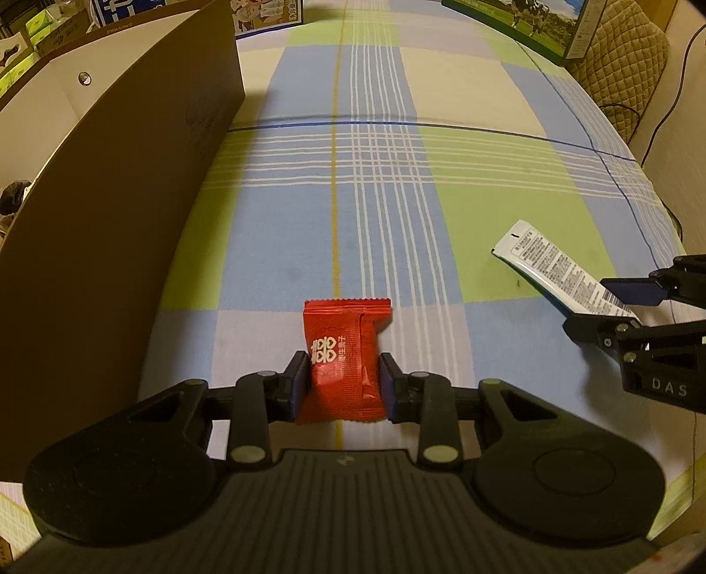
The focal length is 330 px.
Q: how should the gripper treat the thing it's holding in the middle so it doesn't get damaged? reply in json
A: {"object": "small red packet", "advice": "keep a light grip on its sides and don't squeeze hard, since the wrapper is soft and the contents could get crushed"}
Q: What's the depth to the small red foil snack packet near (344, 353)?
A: 14.7 centimeters
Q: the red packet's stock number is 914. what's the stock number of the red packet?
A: the red packet's stock number is 914.
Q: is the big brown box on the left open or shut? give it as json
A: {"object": "big brown box", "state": "open"}
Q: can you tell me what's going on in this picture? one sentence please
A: a black gripper is closed around a small red packet over a table with a checked cloth, while another gripper on the right holds a thin white packet and a big brown box stands open on the left.
